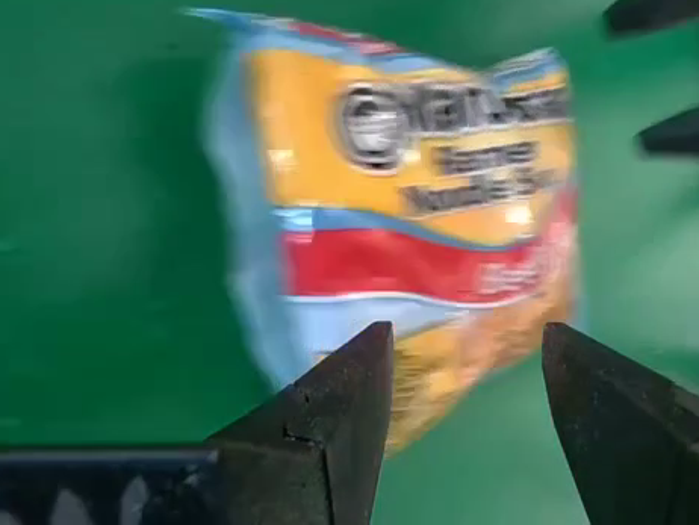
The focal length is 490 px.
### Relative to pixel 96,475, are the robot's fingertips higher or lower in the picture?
higher

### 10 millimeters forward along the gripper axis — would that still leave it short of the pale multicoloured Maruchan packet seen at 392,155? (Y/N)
Y

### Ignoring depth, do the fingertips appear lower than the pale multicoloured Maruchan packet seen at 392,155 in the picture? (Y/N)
Y

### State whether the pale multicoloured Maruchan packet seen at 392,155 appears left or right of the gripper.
left

